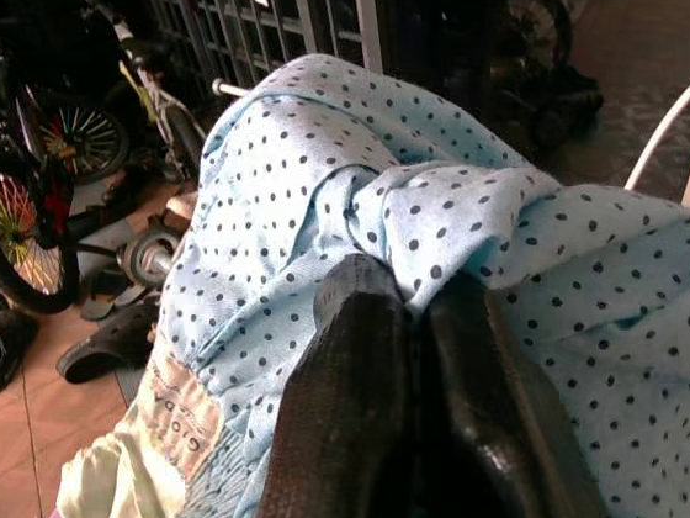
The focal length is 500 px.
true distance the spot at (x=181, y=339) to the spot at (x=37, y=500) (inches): 43.2
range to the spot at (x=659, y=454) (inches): 4.1
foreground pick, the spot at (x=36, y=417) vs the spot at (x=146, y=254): spot at (x=36, y=417)
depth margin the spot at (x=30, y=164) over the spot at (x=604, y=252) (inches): 49.1
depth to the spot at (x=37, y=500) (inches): 39.0
